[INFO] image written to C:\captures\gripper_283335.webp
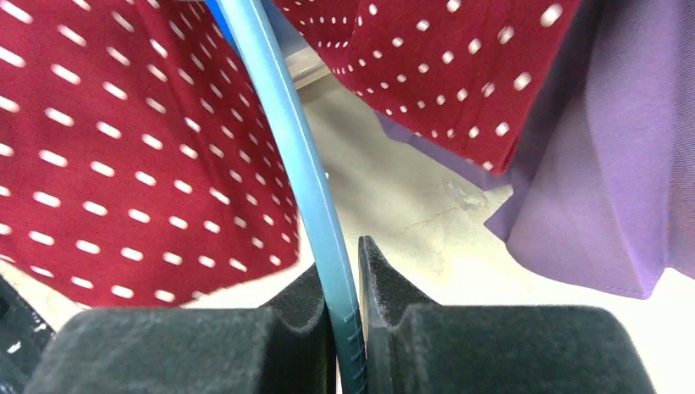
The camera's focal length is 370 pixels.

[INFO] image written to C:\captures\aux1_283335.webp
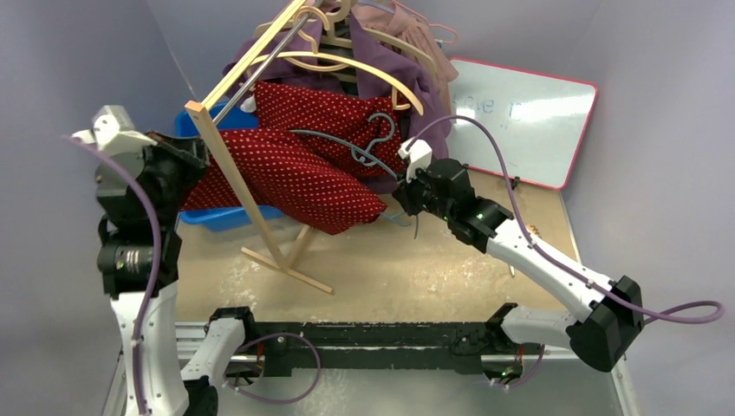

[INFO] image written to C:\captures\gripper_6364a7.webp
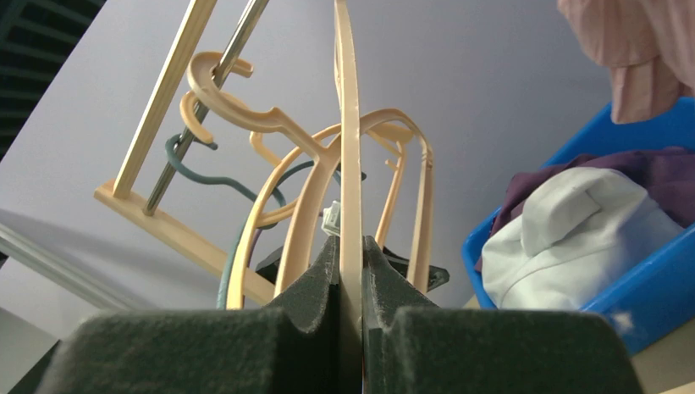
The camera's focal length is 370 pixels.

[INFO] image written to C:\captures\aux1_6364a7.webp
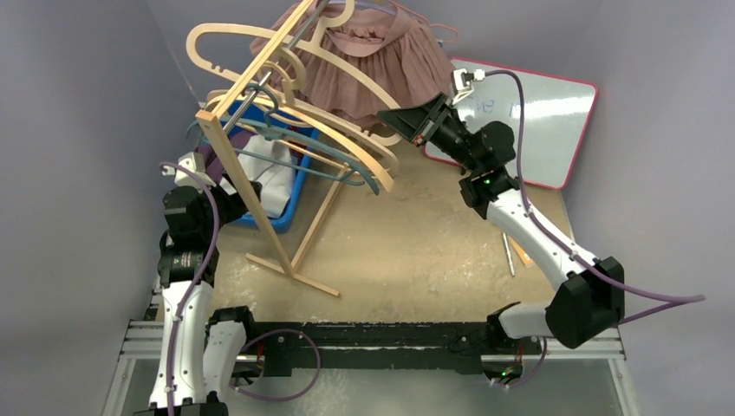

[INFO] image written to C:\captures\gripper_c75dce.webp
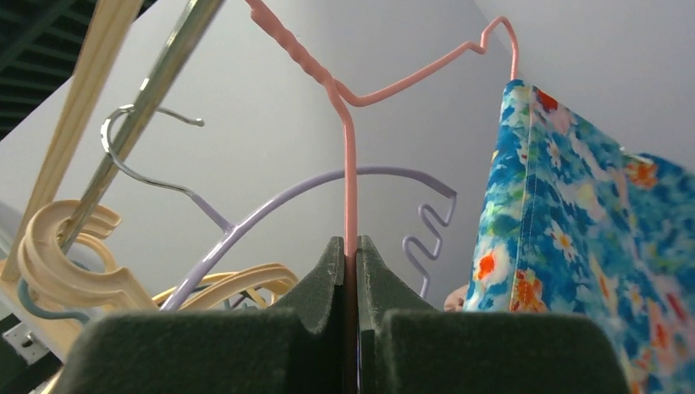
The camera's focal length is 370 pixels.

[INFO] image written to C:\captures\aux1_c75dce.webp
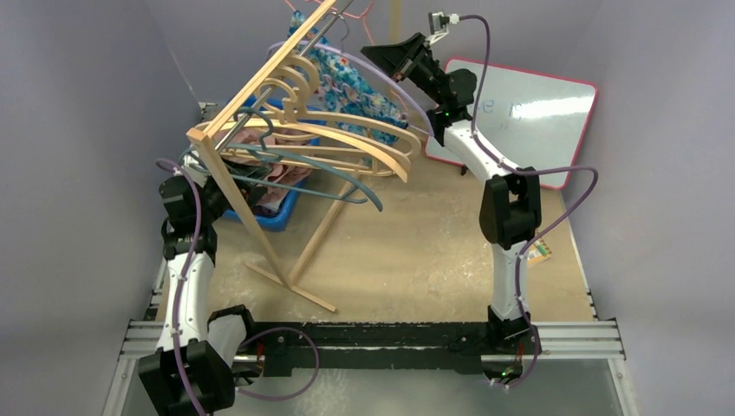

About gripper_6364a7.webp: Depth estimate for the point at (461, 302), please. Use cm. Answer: 84.7 centimetres.
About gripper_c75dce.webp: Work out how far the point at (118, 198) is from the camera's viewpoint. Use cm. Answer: 78.0 centimetres.
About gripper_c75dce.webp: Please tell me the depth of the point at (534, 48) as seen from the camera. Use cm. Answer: 56.5 centimetres.
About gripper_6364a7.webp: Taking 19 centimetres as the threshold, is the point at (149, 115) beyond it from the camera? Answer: Yes.
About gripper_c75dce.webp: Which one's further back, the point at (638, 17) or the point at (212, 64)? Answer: The point at (212, 64).
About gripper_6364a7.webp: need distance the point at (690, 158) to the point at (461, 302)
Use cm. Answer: 50.5 centimetres.
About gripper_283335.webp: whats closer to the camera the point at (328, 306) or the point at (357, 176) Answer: The point at (328, 306).
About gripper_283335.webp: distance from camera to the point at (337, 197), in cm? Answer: 37.2 centimetres.
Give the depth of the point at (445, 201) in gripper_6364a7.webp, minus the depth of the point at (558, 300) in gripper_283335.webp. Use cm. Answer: 45.3 centimetres.
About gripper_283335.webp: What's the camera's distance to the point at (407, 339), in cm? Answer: 3.2 centimetres.
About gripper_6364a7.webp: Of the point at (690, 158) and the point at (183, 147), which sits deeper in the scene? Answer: The point at (690, 158).
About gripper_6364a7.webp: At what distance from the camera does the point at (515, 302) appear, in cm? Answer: 45.5 centimetres.
